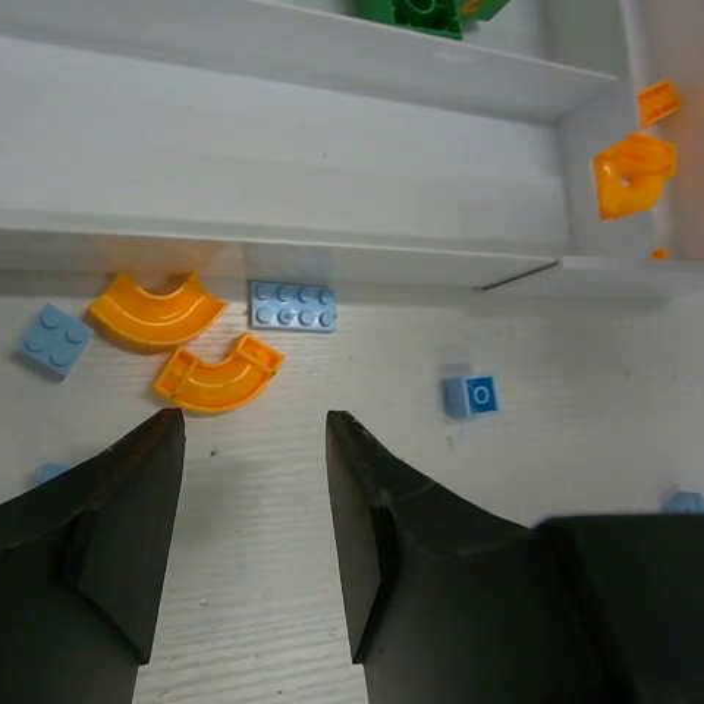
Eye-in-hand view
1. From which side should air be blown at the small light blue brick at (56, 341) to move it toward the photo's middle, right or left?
left
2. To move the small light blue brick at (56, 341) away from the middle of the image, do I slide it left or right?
left
